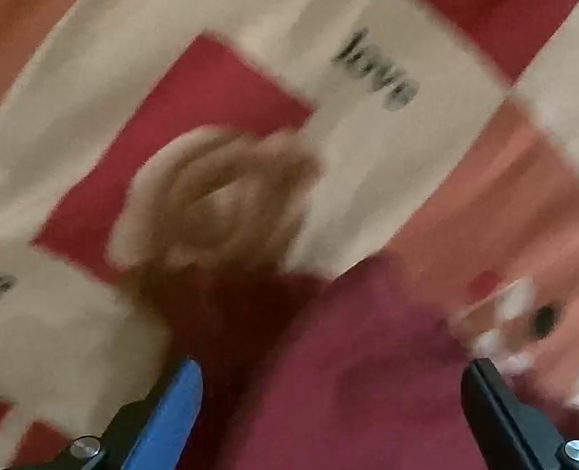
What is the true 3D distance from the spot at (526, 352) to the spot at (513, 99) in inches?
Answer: 8.1 inches
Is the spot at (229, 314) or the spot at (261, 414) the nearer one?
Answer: The spot at (261, 414)
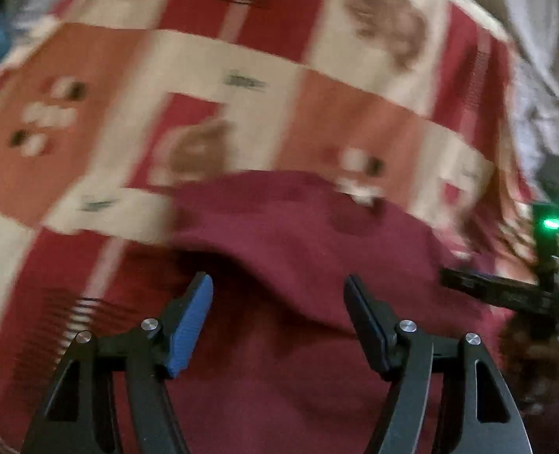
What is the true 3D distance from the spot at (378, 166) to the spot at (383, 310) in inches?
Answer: 12.7 inches
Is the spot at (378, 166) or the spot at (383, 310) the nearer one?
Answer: The spot at (383, 310)
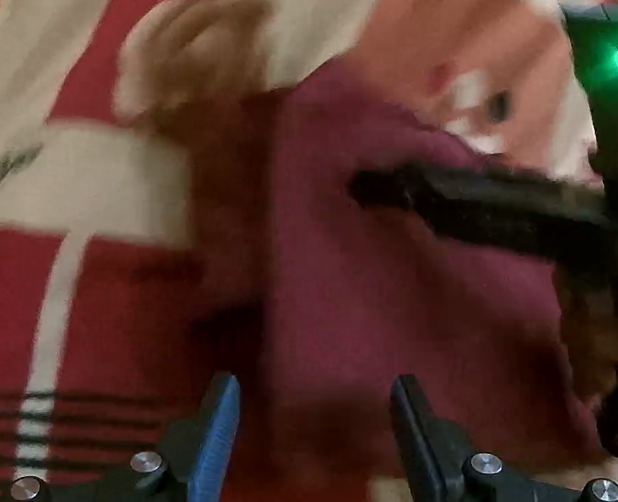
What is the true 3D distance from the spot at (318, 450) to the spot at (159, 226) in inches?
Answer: 4.8 inches
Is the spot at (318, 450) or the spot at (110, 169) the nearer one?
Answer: The spot at (318, 450)
